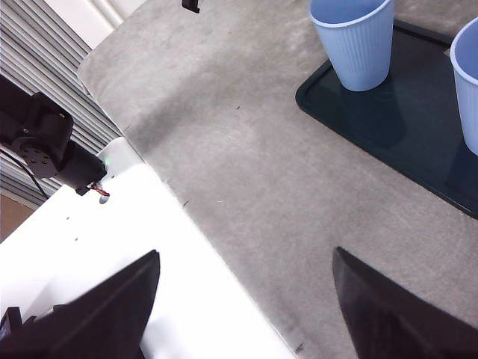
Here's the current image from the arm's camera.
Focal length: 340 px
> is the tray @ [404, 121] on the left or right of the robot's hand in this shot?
right
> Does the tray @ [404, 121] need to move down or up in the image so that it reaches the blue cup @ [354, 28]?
up
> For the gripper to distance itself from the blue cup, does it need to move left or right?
left
